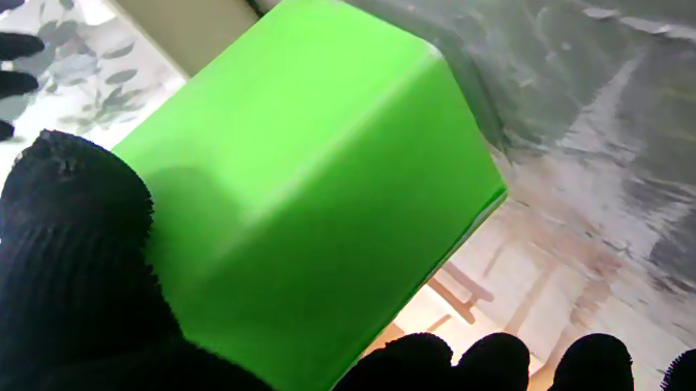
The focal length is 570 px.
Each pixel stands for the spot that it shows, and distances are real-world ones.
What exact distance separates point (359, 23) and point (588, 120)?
0.181 feet

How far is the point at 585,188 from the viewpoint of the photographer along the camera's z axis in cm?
12.1

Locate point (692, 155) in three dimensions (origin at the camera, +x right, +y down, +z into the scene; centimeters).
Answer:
(5.3, -0.6, 8.0)

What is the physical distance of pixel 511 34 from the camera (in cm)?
9.5

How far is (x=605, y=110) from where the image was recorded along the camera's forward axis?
0.089m

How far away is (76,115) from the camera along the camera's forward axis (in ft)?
3.305

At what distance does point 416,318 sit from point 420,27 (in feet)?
1.610

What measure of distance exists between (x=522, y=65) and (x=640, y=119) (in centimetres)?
2.5

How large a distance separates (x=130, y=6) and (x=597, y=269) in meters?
0.183

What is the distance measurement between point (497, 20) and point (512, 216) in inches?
4.27

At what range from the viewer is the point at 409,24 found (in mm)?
122

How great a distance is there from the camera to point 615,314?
18.5 cm

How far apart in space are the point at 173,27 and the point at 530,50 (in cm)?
16.7

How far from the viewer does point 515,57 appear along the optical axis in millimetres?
101

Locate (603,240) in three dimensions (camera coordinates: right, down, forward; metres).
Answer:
(0.066, 0.012, 0.139)

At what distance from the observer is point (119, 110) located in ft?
3.244

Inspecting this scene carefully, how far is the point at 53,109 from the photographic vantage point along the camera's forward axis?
1032 millimetres

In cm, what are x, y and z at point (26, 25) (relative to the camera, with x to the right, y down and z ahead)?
(-58.7, -31.7, 110.9)
